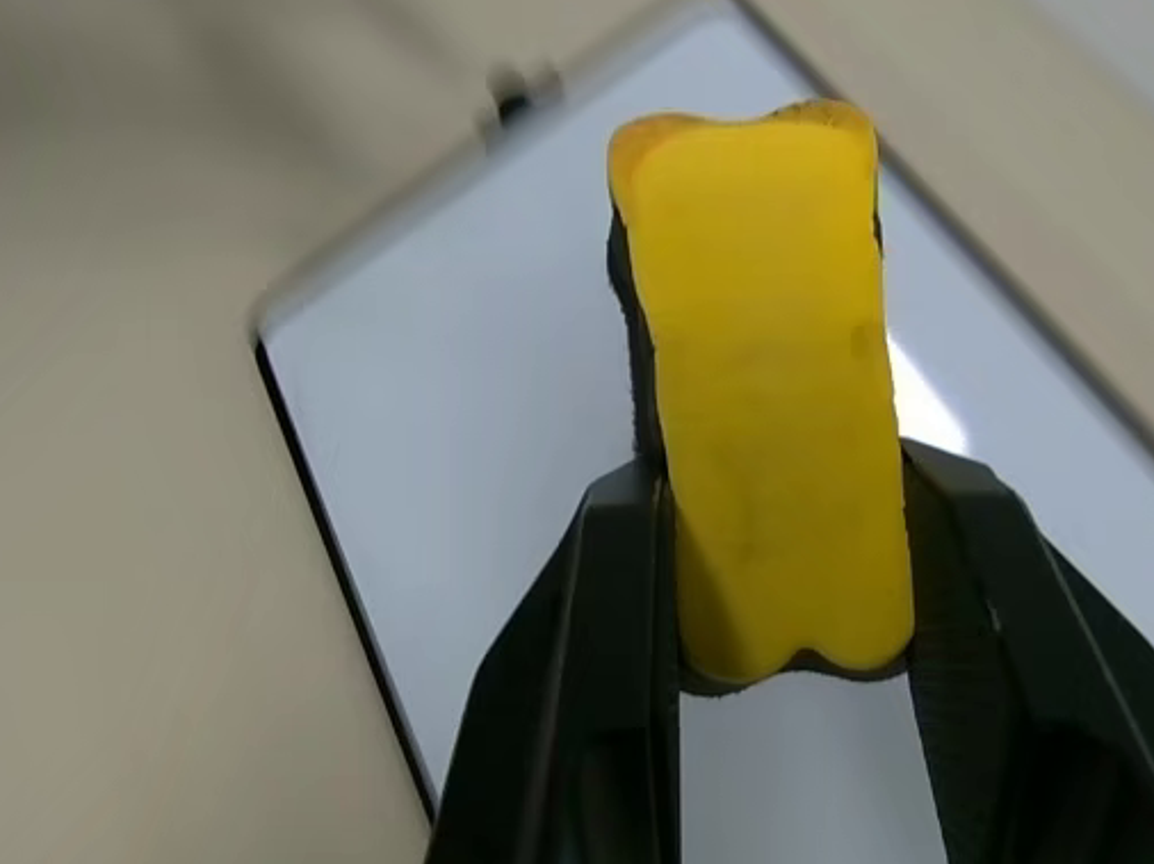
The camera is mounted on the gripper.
the eraser at <765, 400> width across (m) = 0.02
the eraser at <765, 400> actual length (m) = 0.05
estimated depth of the eraser at <765, 400> (m) = 0.08
